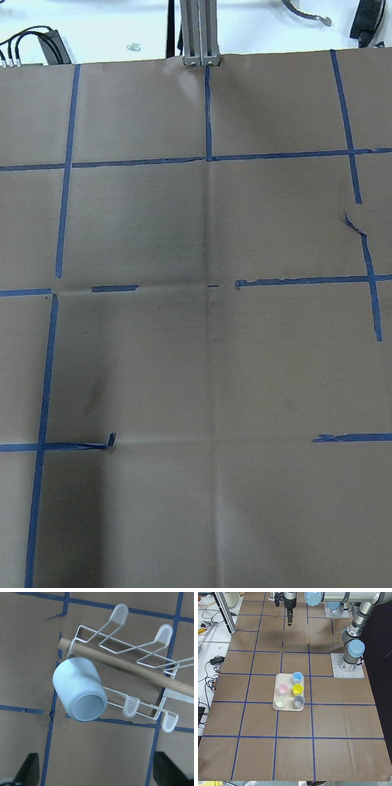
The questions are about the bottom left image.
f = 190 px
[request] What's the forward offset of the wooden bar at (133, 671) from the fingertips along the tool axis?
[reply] About 3.1 in
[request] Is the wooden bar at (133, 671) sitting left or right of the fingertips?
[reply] Right
